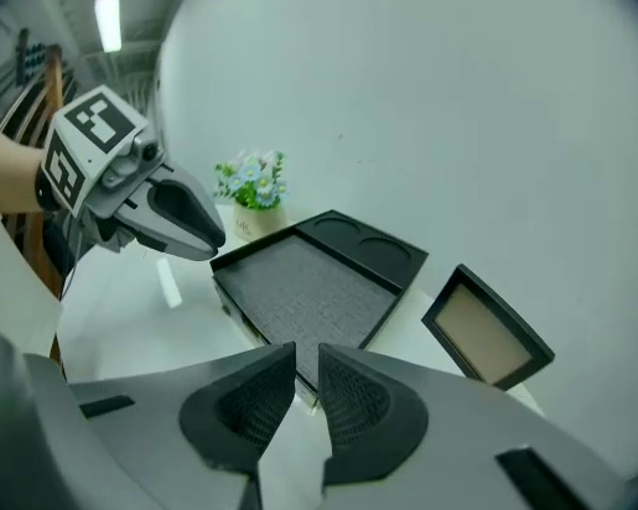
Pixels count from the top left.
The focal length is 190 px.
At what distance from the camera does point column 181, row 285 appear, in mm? The depth is 278 mm.
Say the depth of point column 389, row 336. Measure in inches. 9.9 in or so.
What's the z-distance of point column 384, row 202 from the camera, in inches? The depth is 13.2 in.
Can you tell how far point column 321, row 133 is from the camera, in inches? 14.3 in or so.
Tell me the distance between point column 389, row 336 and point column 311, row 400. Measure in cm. That's roughly 15.2 cm.
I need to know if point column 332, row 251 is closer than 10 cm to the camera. No
